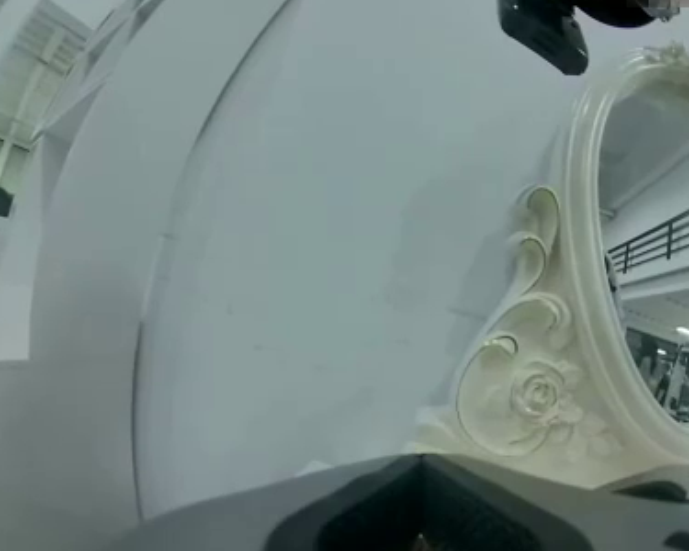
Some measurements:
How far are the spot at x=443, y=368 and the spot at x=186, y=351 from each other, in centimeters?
46
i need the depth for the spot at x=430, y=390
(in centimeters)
31
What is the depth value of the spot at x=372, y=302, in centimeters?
37
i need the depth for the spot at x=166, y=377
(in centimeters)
51
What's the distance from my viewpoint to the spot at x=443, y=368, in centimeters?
31
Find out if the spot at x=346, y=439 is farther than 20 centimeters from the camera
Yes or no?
yes
